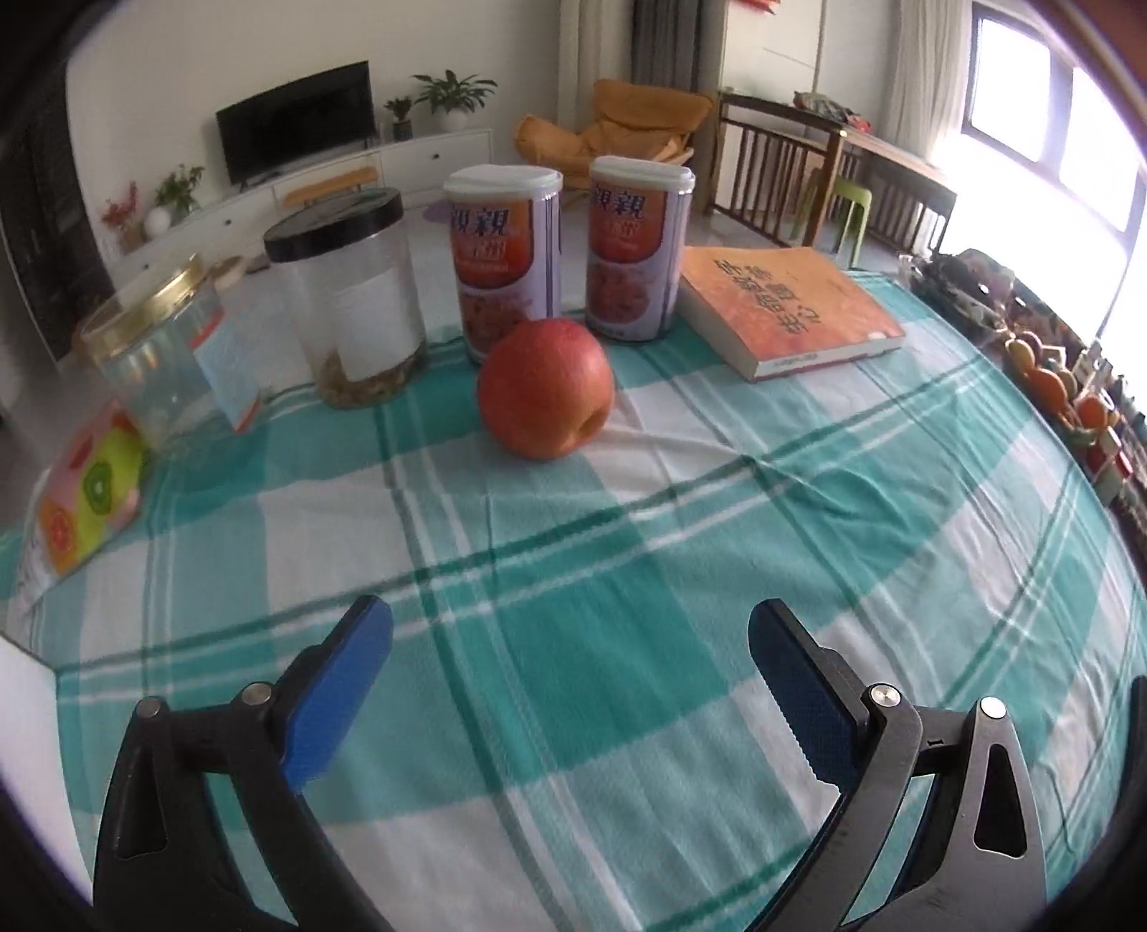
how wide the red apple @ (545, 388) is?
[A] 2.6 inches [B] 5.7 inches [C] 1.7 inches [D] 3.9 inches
A
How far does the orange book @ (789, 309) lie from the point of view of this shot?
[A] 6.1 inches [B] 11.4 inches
B
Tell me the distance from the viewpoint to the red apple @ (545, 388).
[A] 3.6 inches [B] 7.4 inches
B
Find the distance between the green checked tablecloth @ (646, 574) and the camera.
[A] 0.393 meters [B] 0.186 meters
B
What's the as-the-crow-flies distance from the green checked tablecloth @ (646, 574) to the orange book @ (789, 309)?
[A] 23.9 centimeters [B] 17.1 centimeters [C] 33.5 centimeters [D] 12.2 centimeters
A
